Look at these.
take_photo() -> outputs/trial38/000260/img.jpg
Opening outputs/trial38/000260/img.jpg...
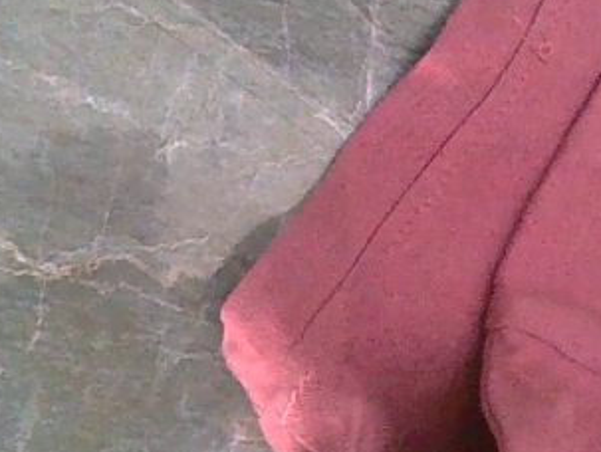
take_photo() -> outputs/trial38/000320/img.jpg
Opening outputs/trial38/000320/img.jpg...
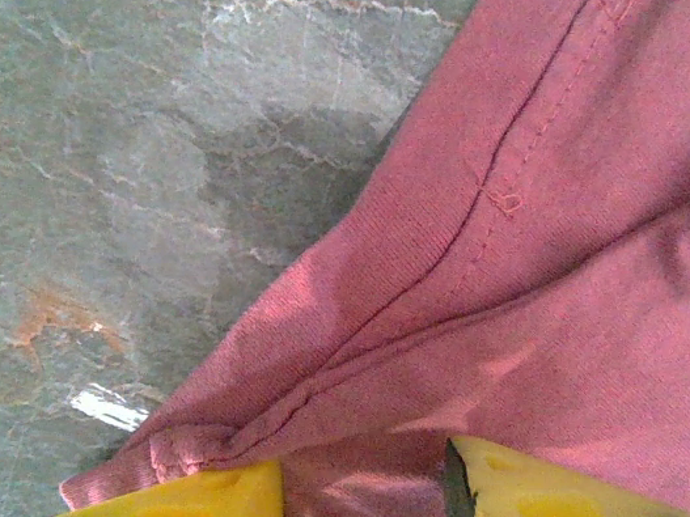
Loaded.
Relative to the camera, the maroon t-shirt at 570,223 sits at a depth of 9.5 cm.
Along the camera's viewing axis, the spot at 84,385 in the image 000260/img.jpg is 15.3 cm out.
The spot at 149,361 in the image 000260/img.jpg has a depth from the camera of 15.6 cm.
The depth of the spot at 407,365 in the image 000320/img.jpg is 9.4 cm.
